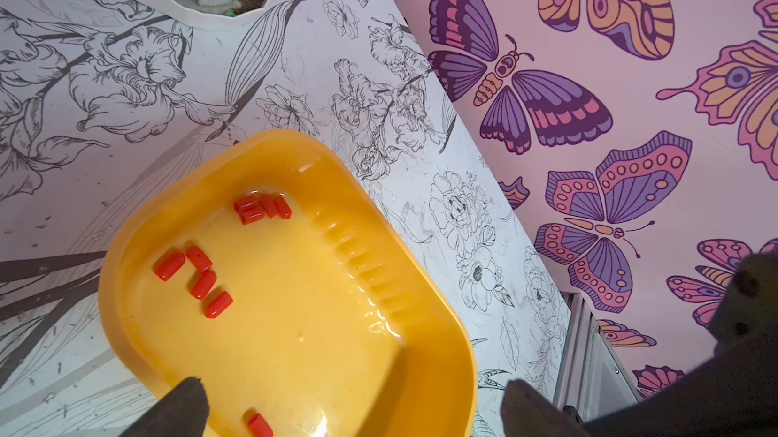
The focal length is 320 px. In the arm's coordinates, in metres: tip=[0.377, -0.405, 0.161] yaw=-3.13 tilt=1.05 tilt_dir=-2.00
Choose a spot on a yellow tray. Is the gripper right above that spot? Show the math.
Yellow tray: pixel (338, 348)
Where the gripper would land: (222, 386)
Offset right in the picture ≈ 0.087 m
Offset up in the picture ≈ 0.025 m
Picture right, in the arm's axes = (cos(yaw), sin(yaw)) = (cos(-3.13), sin(-3.13)) = (-1.000, -0.012)
Picture up, in the arm's axes = (-sin(yaw), cos(yaw)) = (0.012, -1.000)
Move = offset right * picture right + offset up * picture up = 0.087 * (-1.000, -0.012) + 0.025 * (0.012, -1.000) = (-0.087, -0.026) m
Goal = tip + move = (0.377, -0.405) + (-0.087, -0.026) = (0.290, -0.431) m
Length of the move = sqrt((-0.087)^2 + (-0.026)^2) = 0.091 m
Lined up (within 0.02 m)? 0.091 >= 0.02, so no
